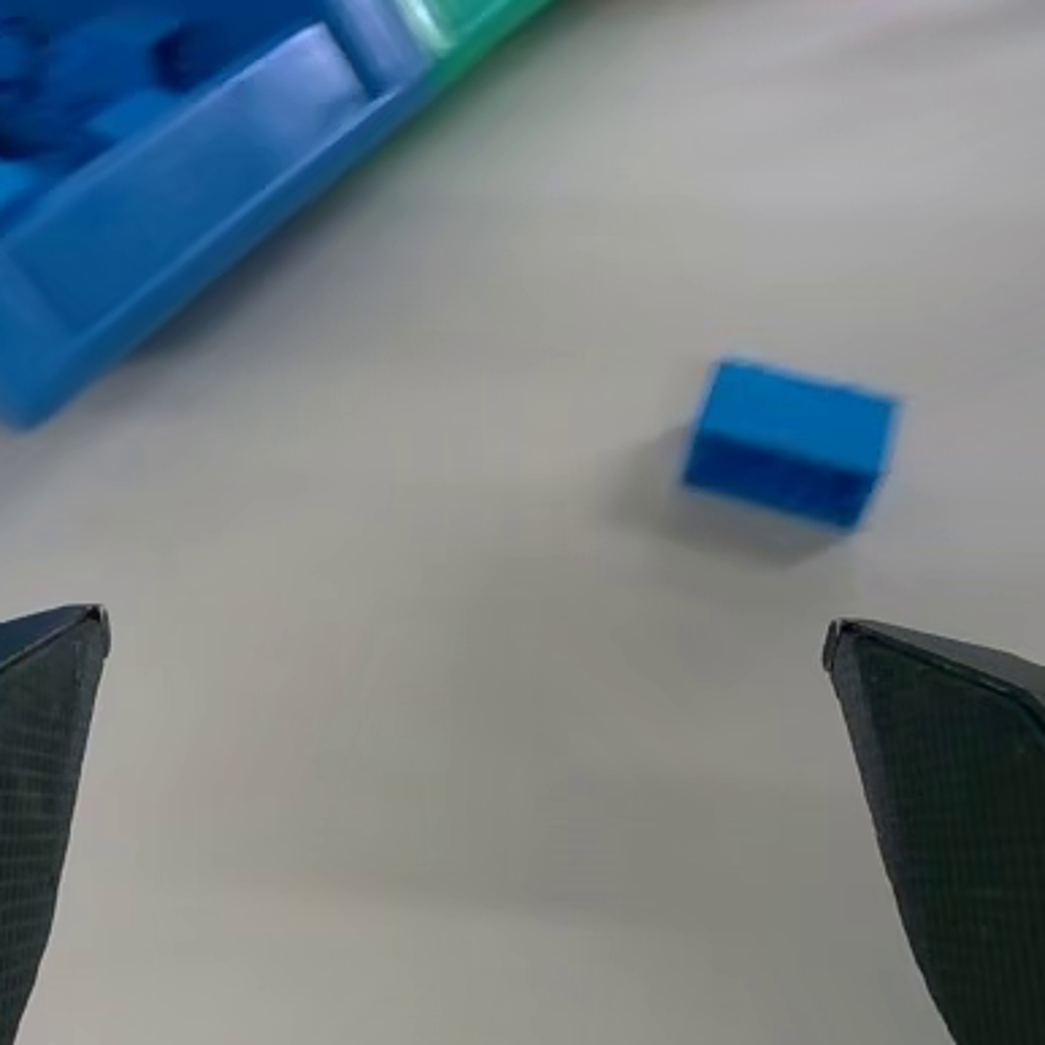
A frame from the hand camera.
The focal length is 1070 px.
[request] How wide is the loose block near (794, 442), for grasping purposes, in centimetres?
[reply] 3 centimetres
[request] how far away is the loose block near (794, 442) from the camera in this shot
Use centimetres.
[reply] 18 centimetres
